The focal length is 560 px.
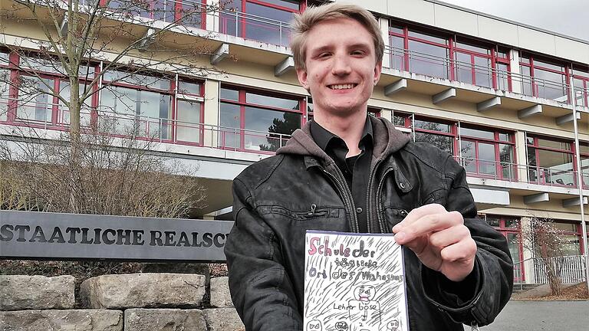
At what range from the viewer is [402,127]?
832 inches

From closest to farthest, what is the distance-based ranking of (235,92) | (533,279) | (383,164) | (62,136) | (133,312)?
(383,164), (133,312), (62,136), (235,92), (533,279)

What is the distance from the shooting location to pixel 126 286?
196 inches

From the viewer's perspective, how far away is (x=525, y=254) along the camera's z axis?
74.6 feet

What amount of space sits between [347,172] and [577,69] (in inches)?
1137

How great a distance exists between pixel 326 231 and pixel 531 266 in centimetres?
2314

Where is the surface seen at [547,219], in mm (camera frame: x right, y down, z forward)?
(10643, 2277, 23406)

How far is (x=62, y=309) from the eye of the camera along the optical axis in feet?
16.0

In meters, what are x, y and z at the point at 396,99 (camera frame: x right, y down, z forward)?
(3.90, -2.52, 21.33)

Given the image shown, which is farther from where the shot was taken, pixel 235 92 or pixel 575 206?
pixel 575 206

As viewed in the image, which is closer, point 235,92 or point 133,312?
point 133,312

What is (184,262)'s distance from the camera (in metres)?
5.39

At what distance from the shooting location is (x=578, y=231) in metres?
25.0

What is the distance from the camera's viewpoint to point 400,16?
841 inches

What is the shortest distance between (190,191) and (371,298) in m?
10.5

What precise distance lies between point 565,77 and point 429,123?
844 cm

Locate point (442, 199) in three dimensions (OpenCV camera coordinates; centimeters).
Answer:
(41, 9, 153)

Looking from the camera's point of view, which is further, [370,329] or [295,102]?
[295,102]

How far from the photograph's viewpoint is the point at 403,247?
1346 mm

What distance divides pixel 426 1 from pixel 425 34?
1.31m

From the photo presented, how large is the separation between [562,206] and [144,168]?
21.6 meters

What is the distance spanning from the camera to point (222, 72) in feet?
40.9

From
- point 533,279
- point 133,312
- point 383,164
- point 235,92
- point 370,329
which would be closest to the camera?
point 370,329
